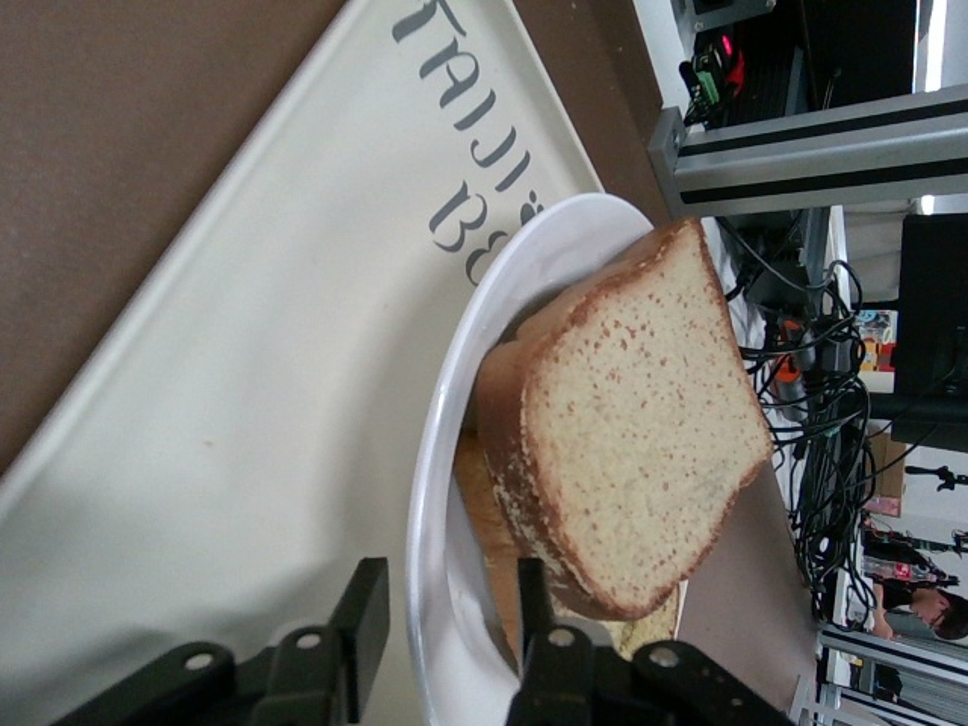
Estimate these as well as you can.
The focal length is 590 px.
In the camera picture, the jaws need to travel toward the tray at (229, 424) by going up.
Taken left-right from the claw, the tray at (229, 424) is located 0.050 m to the left.
